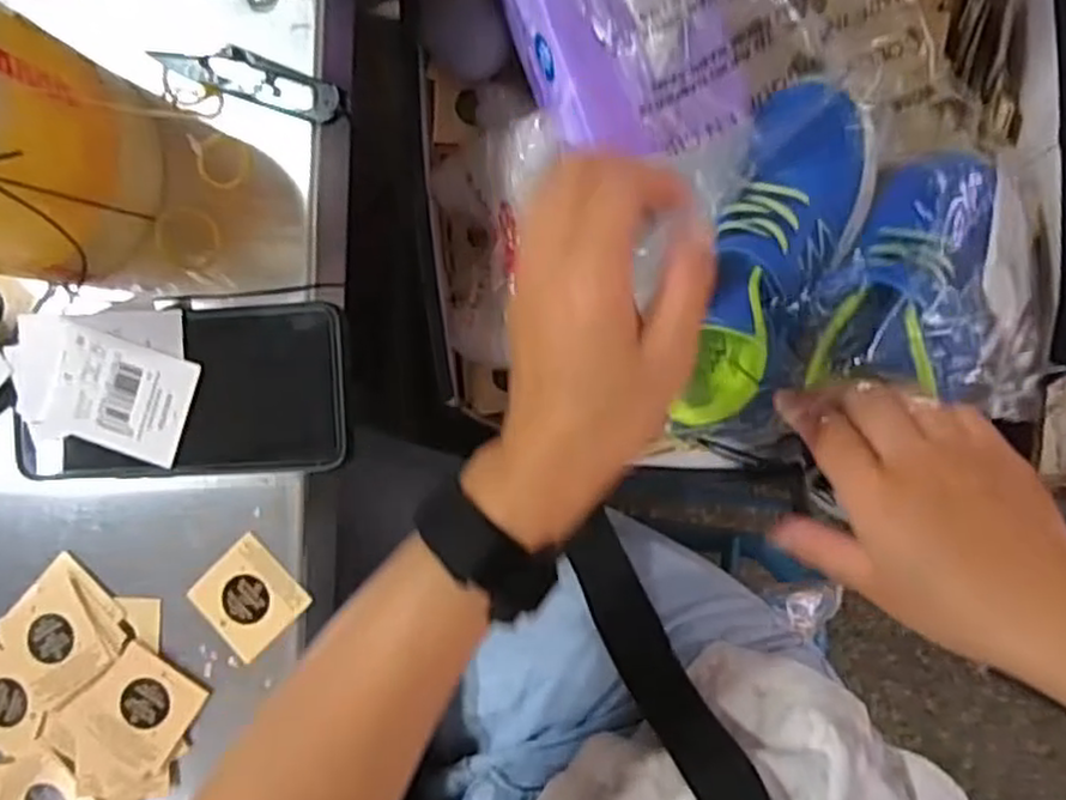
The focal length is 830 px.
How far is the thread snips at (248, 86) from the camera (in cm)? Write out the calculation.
Edge pixels: (149, 51), (345, 112)
Physical size ≈ 9.4 cm
Apparent size = √((345 − 149)² + (112 − 51)²) = 205 px
Depth = focal length × physical size / apparent size = 830 × 9.4 / 205 = 38.1 cm
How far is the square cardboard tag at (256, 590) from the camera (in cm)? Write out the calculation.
Edge pixels: (215, 562), (282, 634)
Physical size ≈ 4.5 cm
Apparent size = √((282 − 215)² + (634 − 562)²) = 98 px
Depth = focal length × physical size / apparent size = 830 × 4.5 / 98 = 38.1 cm
